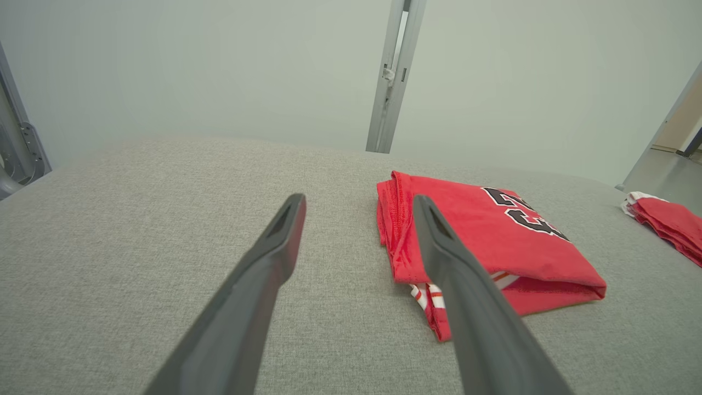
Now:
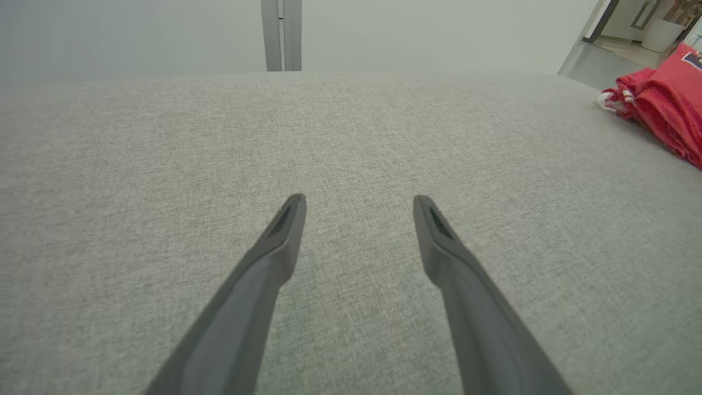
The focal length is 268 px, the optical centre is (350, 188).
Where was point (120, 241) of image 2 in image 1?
[322, 216]
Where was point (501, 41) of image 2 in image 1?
[562, 148]
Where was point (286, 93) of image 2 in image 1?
[388, 168]
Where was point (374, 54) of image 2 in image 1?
[447, 147]
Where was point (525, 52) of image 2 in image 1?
[587, 160]
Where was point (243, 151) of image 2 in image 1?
[368, 193]
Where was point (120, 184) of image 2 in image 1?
[317, 196]
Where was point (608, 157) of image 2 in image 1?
[600, 241]
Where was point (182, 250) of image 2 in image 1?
[346, 225]
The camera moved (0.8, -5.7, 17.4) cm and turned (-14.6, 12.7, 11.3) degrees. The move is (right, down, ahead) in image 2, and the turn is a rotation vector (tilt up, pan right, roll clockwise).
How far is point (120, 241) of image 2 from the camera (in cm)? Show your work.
Match in image 1: (322, 216)
Lens distortion: too large to triangulate
Estimated depth ≈ 12.3 cm
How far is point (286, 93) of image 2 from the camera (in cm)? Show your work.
Match in image 1: (388, 168)
Lens distortion: small
Without the rotation = (388, 168) rotated by (14.6, -12.7, -11.3) degrees = (317, 95)
Shift in x = 317 − 286 = 31 px
Pixels from centre = 317 − 350 = -33 px
Depth = (focal length × move right − pixels from centre × move ahead) / shift = (268 × 0.8 − (-33) × 17.4) / 31 = (214.4 − (-574.2)) / 31 = 788.6 / 31 = 25.4 cm
